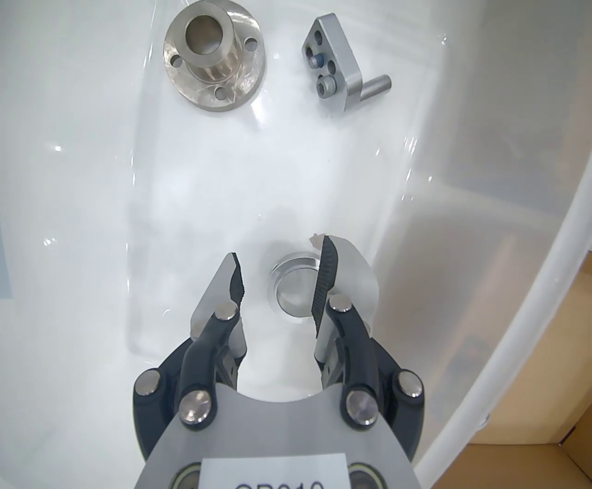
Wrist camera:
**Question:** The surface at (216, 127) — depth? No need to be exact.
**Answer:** 14 cm

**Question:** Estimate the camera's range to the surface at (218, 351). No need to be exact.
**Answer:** 7 cm

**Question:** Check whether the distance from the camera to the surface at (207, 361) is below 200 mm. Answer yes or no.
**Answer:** Yes

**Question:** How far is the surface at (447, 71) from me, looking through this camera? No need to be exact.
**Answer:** 13 cm

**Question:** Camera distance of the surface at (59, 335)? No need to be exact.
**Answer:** 18 cm

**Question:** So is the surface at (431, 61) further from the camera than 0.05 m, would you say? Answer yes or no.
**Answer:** Yes

